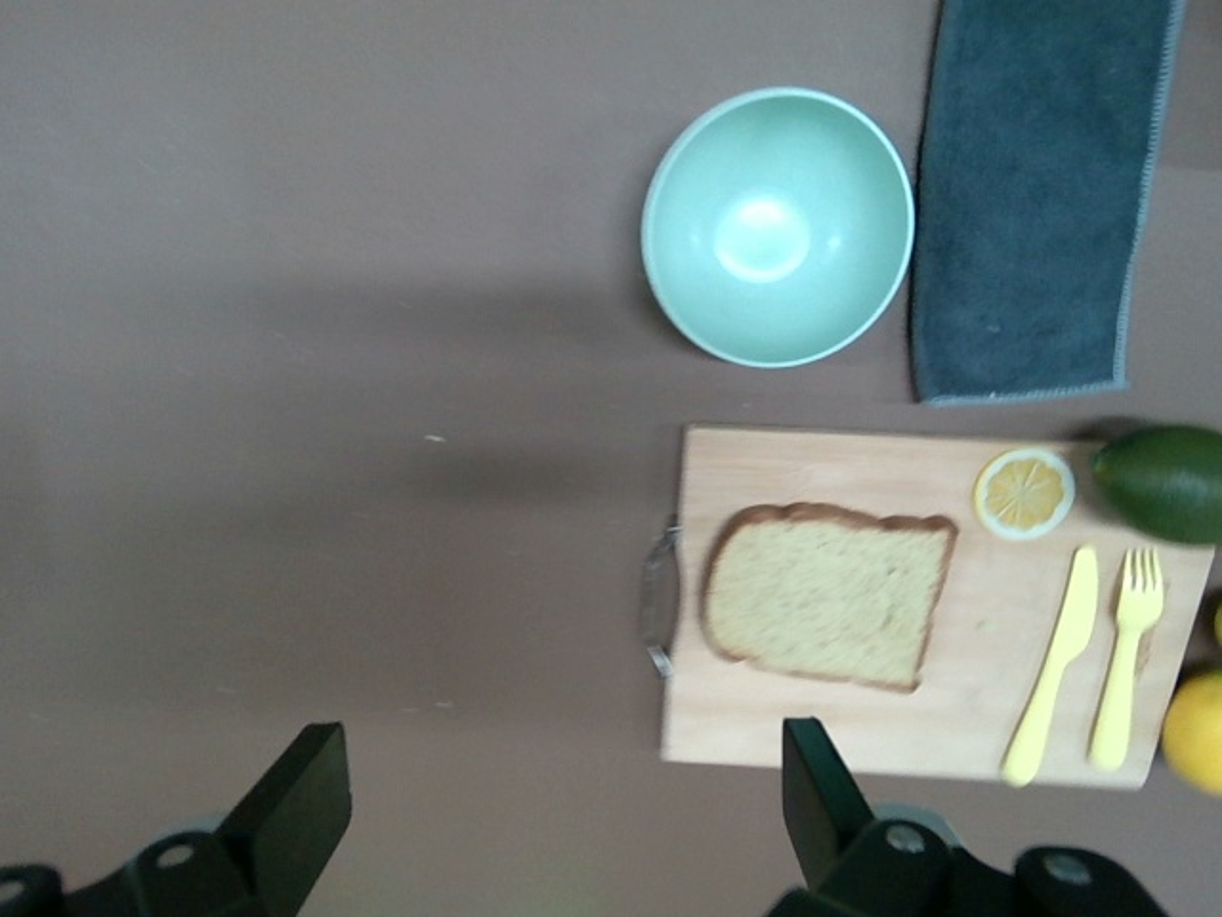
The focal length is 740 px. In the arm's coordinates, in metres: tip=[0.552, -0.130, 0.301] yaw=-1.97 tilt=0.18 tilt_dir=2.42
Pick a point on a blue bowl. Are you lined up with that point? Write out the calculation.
Blue bowl: at (778, 224)
Going straight down, the gripper lands at: (620, 419)
Error right in the image ≈ 0.088 m
Error up in the image ≈ 0.113 m
Image right, in the arm's axes = (cos(yaw), sin(yaw)) = (cos(-1.97), sin(-1.97)) = (-0.389, -0.921)
Image up, in the arm's axes = (-sin(yaw), cos(yaw)) = (0.921, -0.389)
Move = error right * image right + error up * image up = 0.088 * (-0.389, -0.921) + 0.113 * (0.921, -0.389) = (0.070, -0.125) m
New position = tip + move = (0.552, -0.130) + (0.070, -0.125) = (0.622, -0.255) m
Length of the move = sqrt(0.070^2 + (-0.125)^2) = 0.143 m
Lined up (within 0.02 m)? 0.143 >= 0.02, so no
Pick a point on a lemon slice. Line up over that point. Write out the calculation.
Lemon slice: at (1024, 488)
Going straight down, the gripper lands at: (620, 419)
Error right in the image ≈ 0.244 m
Error up in the image ≈ -0.040 m
Image right, in the arm's axes = (cos(yaw), sin(yaw)) = (cos(-1.97), sin(-1.97)) = (-0.389, -0.921)
Image up, in the arm's axes = (-sin(yaw), cos(yaw)) = (0.921, -0.389)
Move = error right * image right + error up * image up = 0.244 * (-0.389, -0.921) + (-0.040) * (0.921, -0.389) = (-0.132, -0.209) m
New position = tip + move = (0.552, -0.130) + (-0.132, -0.209) = (0.420, -0.339) m
Length of the move = sqrt((-0.132)^2 + (-0.209)^2) = 0.247 m
Lined up to begin with (within 0.02 m)? 0.247 >= 0.02, so no
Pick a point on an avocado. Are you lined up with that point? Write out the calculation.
Avocado: at (1159, 472)
Going straight down, the gripper lands at: (620, 419)
Error right in the image ≈ 0.285 m
Error up in the image ≈ -0.015 m
Image right, in the arm's axes = (cos(yaw), sin(yaw)) = (cos(-1.97), sin(-1.97)) = (-0.389, -0.921)
Image up, in the arm's axes = (-sin(yaw), cos(yaw)) = (0.921, -0.389)
Move = error right * image right + error up * image up = 0.285 * (-0.389, -0.921) + (-0.015) * (0.921, -0.389) = (-0.125, -0.257) m
New position = tip + move = (0.552, -0.130) + (-0.125, -0.257) = (0.427, -0.387) m
Length of the move = sqrt((-0.125)^2 + (-0.257)^2) = 0.286 m
Lined up (within 0.02 m)? 0.286 >= 0.02, so no
